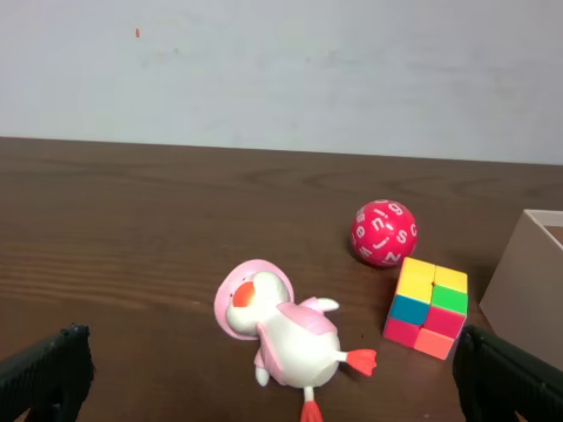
If I crop the image to keep only what lies right of the gripper, will the red toy seen at (384, 229) still be in the crop? yes
With pixel rows counted downward from the top edge, which has the larger row number, the colour cube seen at (425, 321) or the red toy seen at (384, 229)? the colour cube
Would the colour cube seen at (425, 321) have a smaller row number than the red toy seen at (384, 229) in an image array where row 0 is the top? no
